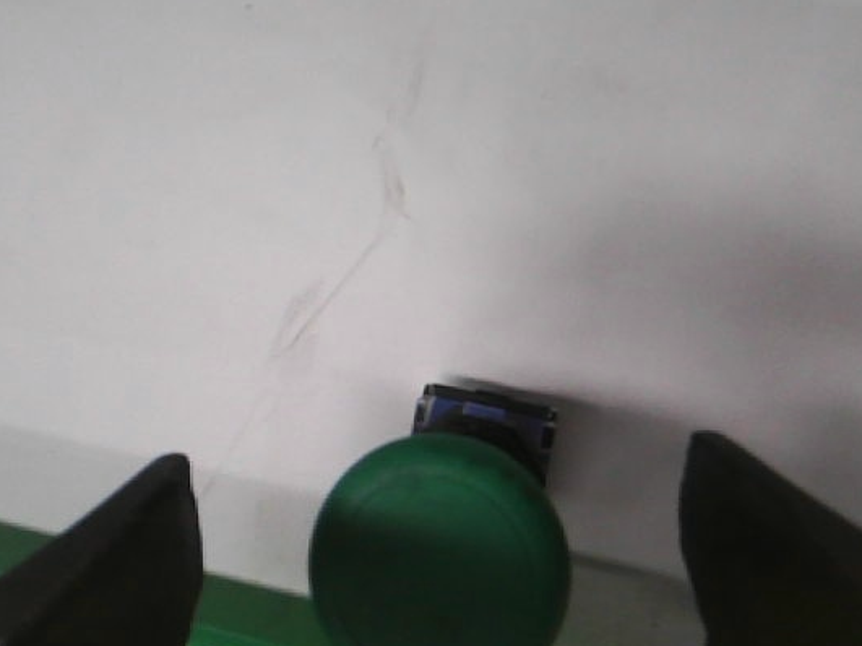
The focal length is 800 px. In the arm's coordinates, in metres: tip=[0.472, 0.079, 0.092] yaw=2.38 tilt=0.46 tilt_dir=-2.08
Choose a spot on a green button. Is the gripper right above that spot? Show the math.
Green button: at (440, 557)
Where the gripper would land: (452, 505)
Error right in the picture ≈ -0.002 m
Error up in the picture ≈ -0.007 m
Picture right, in the arm's axes = (cos(yaw), sin(yaw)) = (cos(2.38), sin(2.38)) = (-0.724, 0.690)
Picture up, in the arm's axes = (-sin(yaw), cos(yaw)) = (-0.690, -0.724)
Move = error right × picture right + error up × picture up = -0.002 × (-0.724, 0.690) + (-0.007) × (-0.690, -0.724) = (0.006, 0.004) m
Target = tip + move = (0.472, 0.079) + (0.006, 0.004) = (0.478, 0.083) m
Length of the move = √(0.006² + 0.004²) = 0.007 m
Lined up (within 0.02 m)? 0.007 < 0.02, so yes
